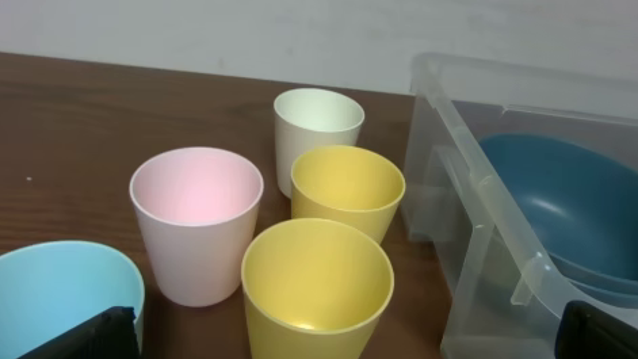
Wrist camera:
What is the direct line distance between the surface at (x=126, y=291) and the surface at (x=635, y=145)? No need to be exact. about 46cm
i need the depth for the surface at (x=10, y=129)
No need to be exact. about 43cm
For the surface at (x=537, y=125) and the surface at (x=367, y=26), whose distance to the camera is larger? the surface at (x=367, y=26)
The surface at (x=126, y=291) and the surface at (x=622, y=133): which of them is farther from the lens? the surface at (x=622, y=133)
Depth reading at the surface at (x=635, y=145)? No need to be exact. about 41cm
